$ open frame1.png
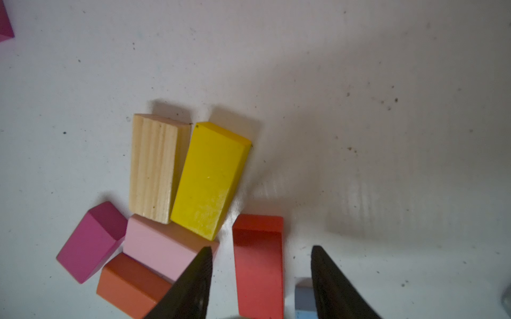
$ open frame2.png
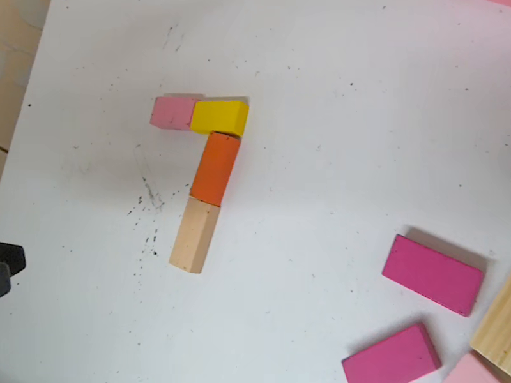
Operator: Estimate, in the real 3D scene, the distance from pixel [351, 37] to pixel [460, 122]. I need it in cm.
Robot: Roughly 12.3 cm
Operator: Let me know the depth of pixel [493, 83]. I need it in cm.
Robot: Roughly 28.0 cm
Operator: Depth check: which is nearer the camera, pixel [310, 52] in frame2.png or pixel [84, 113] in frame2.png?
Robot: Pixel [310, 52] in frame2.png
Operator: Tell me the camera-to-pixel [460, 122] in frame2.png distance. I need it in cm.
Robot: Roughly 28.7 cm
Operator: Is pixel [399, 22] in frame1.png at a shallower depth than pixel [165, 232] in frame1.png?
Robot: Yes
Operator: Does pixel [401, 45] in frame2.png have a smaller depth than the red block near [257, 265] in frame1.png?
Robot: No
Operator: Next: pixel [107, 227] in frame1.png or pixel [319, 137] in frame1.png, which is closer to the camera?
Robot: Pixel [319, 137] in frame1.png
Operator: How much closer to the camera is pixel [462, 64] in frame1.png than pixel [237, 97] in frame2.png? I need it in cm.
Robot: 33.7 cm
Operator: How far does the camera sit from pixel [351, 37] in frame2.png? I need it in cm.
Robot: Roughly 36.0 cm
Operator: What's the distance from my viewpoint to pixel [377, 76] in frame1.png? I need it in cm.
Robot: Roughly 9.2 cm
